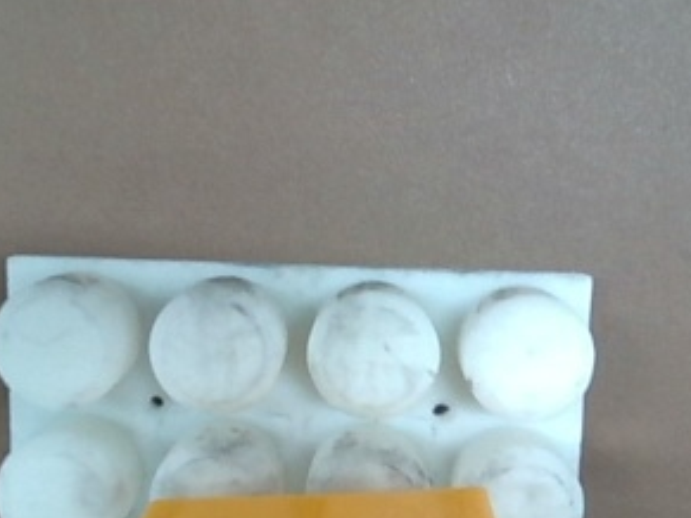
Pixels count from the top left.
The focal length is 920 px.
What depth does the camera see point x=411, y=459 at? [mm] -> Point x=411, y=459 sits about 184 mm away.
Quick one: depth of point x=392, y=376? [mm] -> 177 mm from the camera.
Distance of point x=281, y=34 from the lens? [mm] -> Close to 193 mm.
